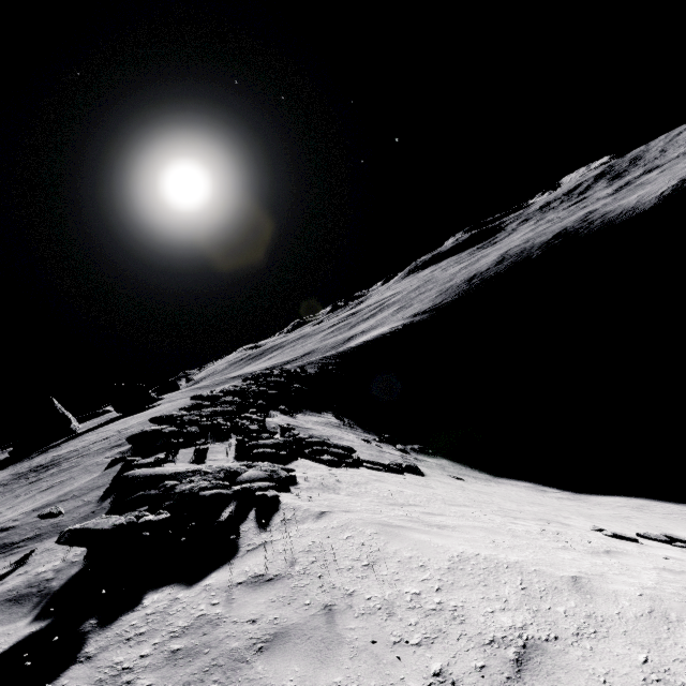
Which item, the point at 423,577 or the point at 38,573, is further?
the point at 38,573

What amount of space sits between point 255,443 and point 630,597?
12323 mm

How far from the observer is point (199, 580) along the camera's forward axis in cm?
513

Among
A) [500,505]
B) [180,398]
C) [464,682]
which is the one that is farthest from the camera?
[180,398]

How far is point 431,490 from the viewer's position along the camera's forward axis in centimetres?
1258

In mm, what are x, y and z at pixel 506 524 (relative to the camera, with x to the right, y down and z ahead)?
(3865, 4295, 8109)

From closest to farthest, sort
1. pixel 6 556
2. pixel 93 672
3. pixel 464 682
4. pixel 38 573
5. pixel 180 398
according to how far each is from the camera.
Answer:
pixel 464 682 < pixel 93 672 < pixel 38 573 < pixel 6 556 < pixel 180 398

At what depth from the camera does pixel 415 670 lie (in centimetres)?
326

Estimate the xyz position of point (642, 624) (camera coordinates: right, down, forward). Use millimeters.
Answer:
(3050, 2865, 3492)

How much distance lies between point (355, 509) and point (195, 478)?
383 centimetres

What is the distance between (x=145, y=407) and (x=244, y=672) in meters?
68.6

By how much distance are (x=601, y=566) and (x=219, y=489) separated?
6.93 m

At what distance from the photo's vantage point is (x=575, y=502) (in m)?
17.9

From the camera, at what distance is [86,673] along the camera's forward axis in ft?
11.9

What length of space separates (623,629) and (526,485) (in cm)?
1943

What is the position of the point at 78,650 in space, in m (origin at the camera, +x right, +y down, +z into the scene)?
(-3.11, 3.62, 4.04)

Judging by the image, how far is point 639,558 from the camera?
6355 mm

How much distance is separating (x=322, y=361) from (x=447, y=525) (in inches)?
1597

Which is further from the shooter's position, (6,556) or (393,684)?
(6,556)

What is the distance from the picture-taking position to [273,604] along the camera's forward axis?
4.38 meters

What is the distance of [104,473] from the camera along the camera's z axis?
1218 cm

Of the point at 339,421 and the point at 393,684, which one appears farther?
the point at 339,421

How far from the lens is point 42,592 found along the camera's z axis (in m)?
5.67
